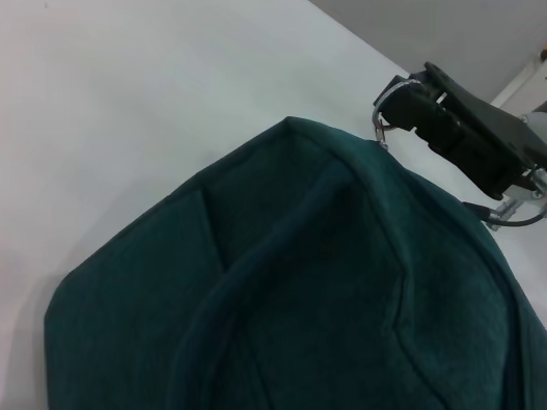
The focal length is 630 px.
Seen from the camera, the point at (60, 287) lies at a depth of 13 in.
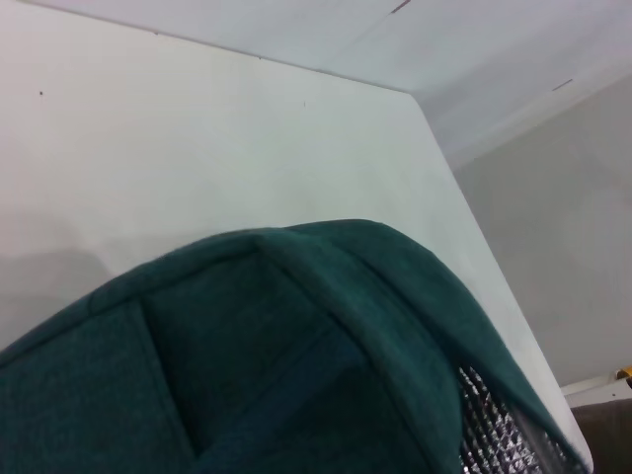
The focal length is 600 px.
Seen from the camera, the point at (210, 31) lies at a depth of 20 in.
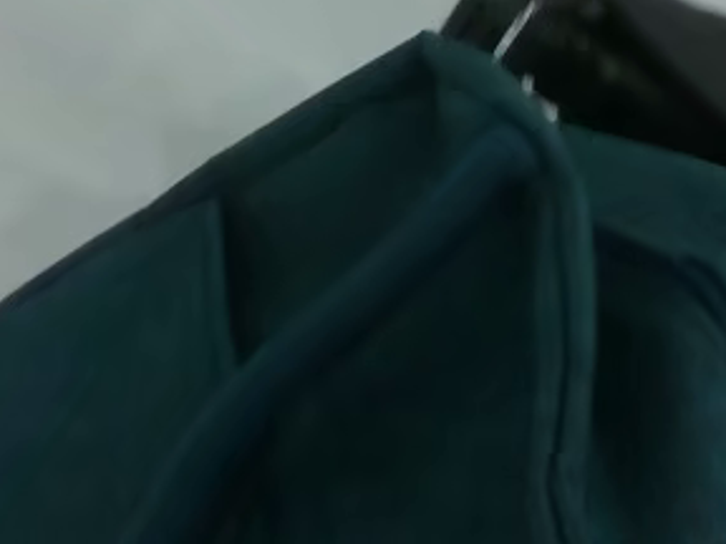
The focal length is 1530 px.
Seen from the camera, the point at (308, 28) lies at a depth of 23 in.
